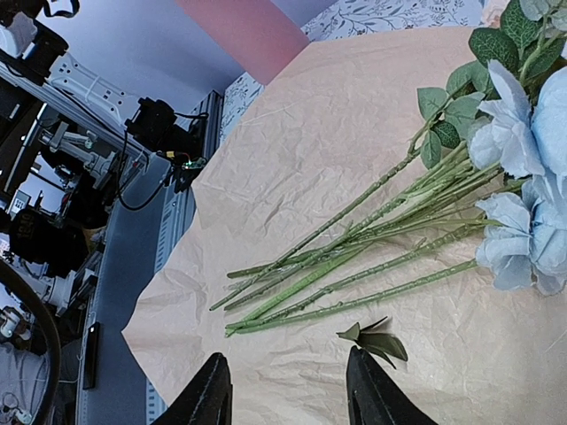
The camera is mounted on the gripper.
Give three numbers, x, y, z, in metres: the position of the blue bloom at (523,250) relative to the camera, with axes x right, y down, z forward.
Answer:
(0.123, 0.020, 0.122)
